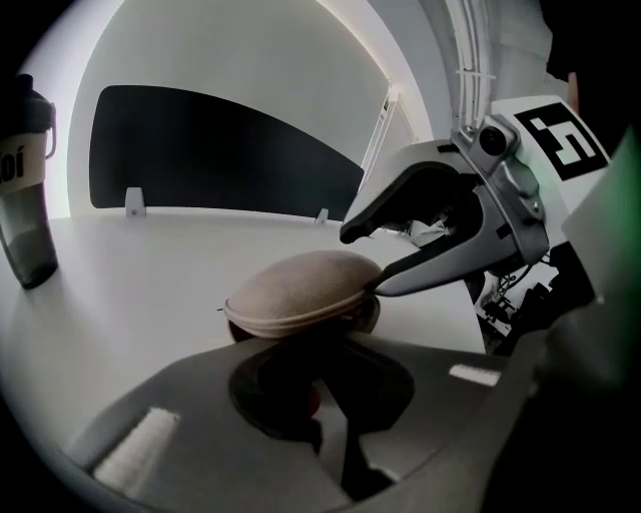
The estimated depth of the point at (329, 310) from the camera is 9.1 cm.
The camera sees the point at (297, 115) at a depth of 47.2 cm.
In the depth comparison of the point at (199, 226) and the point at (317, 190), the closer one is the point at (199, 226).
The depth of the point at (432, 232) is 90.5 cm.
